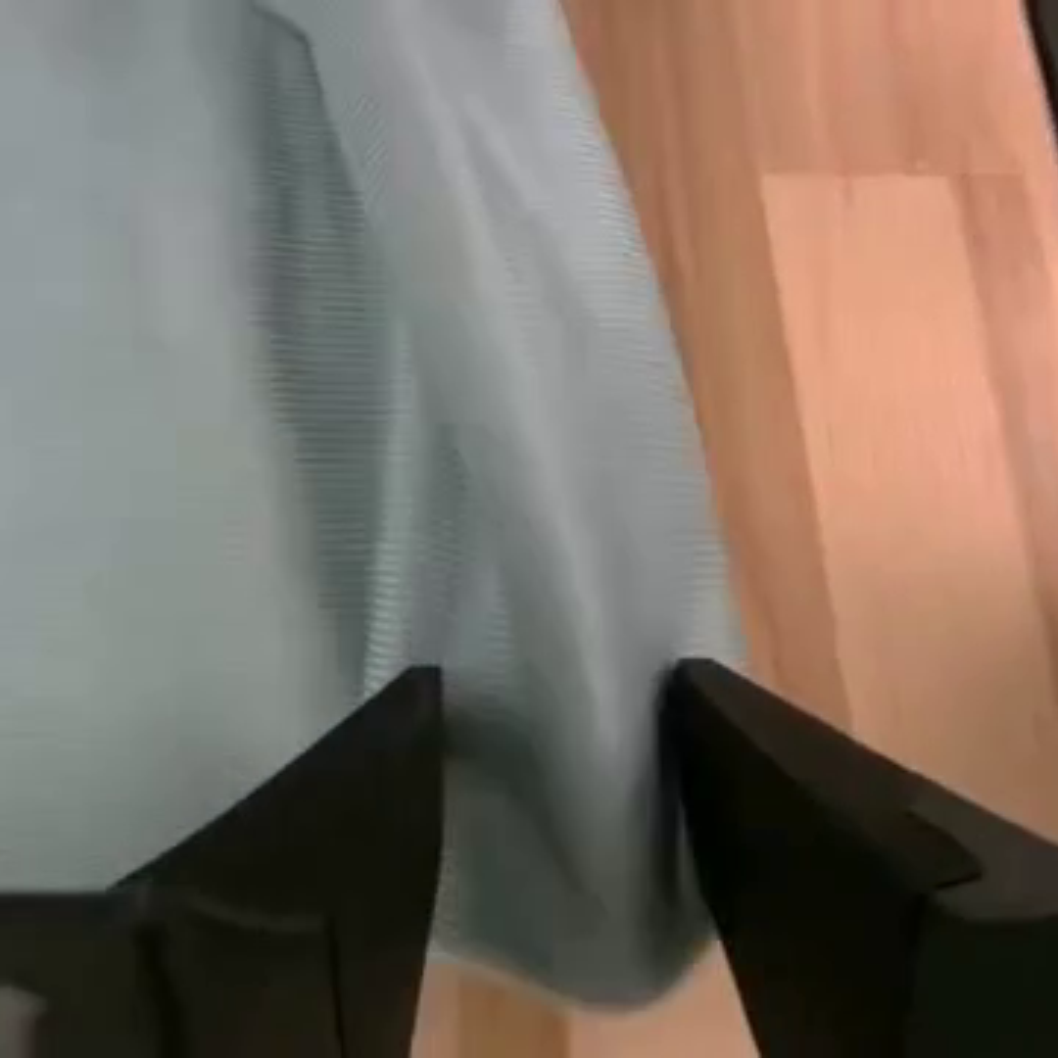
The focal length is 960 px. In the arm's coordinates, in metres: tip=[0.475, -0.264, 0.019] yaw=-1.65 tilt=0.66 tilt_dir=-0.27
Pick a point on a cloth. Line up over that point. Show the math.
Cloth: at (101, 395)
Going straight down, the gripper lands at: (555, 704)
Error right in the image ≈ -0.057 m
Error up in the image ≈ 0.042 m
Image right, in the arm's axes = (cos(yaw), sin(yaw)) = (cos(-1.65), sin(-1.65)) = (-0.079, -0.997)
Image up, in the arm's axes = (-sin(yaw), cos(yaw)) = (0.997, -0.079)
Move = error right * image right + error up * image up = -0.057 * (-0.079, -0.997) + 0.042 * (0.997, -0.079) = (0.046, 0.054) m
Goal = tip + move = (0.475, -0.264) + (0.046, 0.054) = (0.521, -0.210) m
Length of the move = sqrt(0.046^2 + 0.054^2) = 0.071 m
Lined up already (within 0.02 m)? 0.071 >= 0.02, so no
